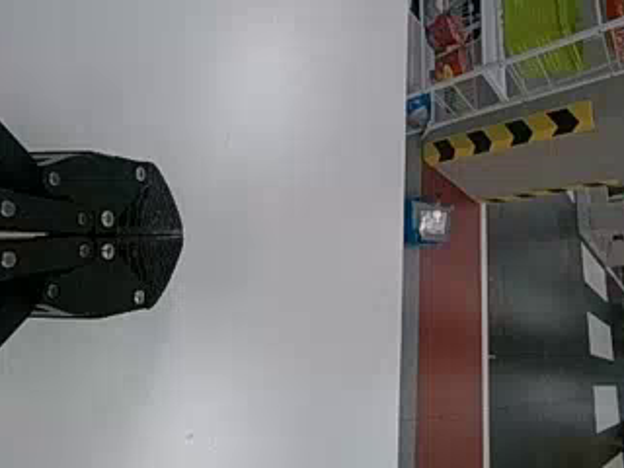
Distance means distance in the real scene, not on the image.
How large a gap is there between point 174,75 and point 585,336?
6.40 metres

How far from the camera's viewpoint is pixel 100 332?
20.5 cm

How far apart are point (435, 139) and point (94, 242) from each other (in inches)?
88.39

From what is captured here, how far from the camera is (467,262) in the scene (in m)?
2.60

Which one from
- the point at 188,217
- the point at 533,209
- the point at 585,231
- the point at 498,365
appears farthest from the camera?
the point at 585,231

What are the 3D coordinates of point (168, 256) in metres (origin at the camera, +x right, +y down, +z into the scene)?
(-0.064, 0.010, 0.190)

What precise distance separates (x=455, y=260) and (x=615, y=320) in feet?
23.28

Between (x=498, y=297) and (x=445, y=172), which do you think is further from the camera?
(x=498, y=297)

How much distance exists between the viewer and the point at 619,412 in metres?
6.58

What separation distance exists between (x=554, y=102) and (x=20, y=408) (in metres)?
2.12

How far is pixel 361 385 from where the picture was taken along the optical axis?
0.35 meters

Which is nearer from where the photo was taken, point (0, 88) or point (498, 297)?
point (0, 88)

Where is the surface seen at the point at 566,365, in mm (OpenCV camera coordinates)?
(2684, 1388, 4360)

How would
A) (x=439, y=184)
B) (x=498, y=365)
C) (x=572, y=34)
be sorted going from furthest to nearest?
(x=498, y=365) → (x=439, y=184) → (x=572, y=34)

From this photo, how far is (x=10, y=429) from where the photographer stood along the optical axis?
0.17 m

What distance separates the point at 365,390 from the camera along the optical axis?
352 mm

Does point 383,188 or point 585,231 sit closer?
point 383,188

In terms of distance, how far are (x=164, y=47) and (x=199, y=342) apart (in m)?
0.17

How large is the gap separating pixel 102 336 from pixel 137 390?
0.03 meters

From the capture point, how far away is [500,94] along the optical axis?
1.89 m

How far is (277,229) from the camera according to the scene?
0.30 m

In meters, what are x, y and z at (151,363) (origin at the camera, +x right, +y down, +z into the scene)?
(-0.083, 0.067, 0.222)

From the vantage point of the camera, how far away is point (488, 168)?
231.8cm
